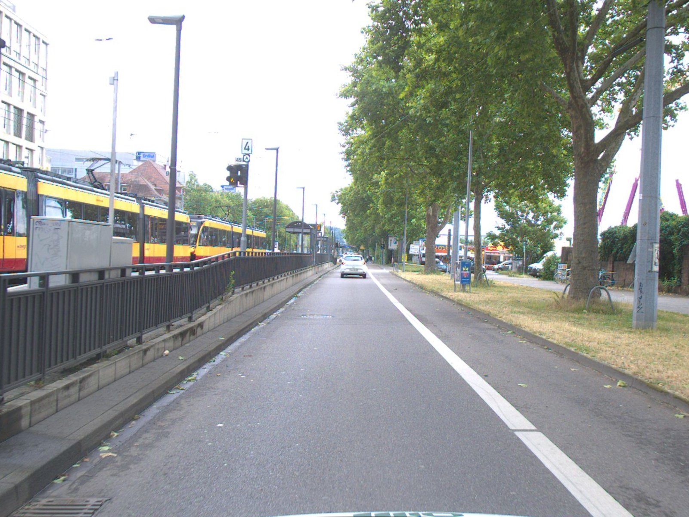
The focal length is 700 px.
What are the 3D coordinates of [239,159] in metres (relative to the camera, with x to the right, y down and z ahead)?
(-2.83, -2.56, 18.91)

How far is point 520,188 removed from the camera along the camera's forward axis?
128 ft

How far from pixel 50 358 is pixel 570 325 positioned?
11.7 m

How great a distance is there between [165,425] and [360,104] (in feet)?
97.7

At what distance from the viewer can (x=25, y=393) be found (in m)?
5.80

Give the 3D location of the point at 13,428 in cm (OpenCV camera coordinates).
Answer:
(-243, 119, 521)

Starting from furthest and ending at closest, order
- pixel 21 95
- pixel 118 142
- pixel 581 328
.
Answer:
pixel 21 95 > pixel 581 328 > pixel 118 142

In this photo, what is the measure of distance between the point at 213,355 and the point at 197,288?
2004 mm

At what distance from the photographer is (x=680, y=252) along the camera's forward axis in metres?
31.9

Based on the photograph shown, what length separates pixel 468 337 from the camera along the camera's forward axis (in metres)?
13.5

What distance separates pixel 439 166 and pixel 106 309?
107 feet

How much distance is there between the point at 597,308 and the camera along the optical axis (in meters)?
18.6

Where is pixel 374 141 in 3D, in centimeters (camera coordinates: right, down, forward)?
(146, -544, 3391)

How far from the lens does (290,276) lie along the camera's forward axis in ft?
96.9

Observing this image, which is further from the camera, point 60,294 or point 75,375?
point 75,375

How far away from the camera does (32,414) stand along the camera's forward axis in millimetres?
5534

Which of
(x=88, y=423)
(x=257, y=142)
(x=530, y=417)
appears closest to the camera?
(x=88, y=423)

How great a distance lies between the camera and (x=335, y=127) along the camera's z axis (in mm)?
61354

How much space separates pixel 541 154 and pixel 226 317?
22.1m

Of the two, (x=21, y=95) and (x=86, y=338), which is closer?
(x=86, y=338)

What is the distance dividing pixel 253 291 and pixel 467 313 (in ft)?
19.4

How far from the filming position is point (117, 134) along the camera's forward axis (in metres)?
7.86

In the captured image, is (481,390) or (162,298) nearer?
(481,390)
